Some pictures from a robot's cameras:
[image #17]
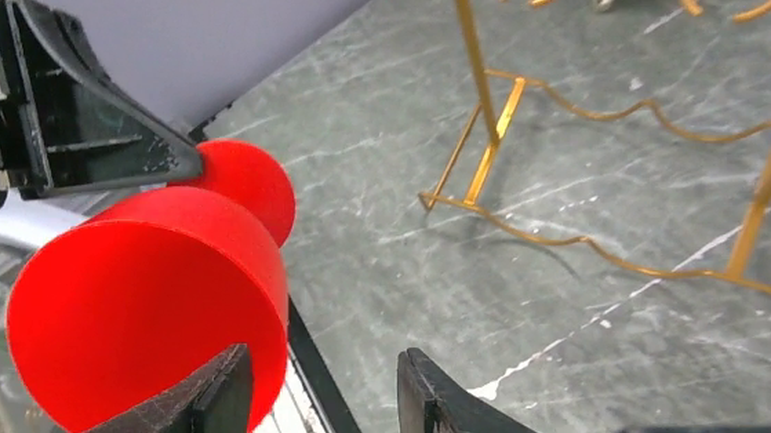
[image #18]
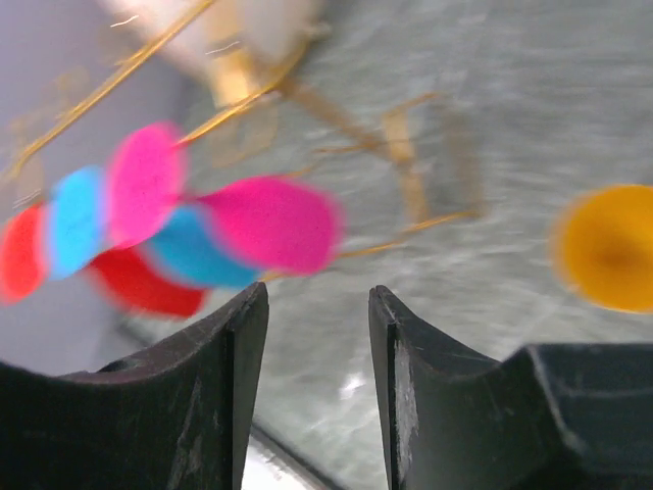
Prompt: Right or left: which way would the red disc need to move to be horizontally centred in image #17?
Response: Right.

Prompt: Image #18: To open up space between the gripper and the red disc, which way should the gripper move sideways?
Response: Right.

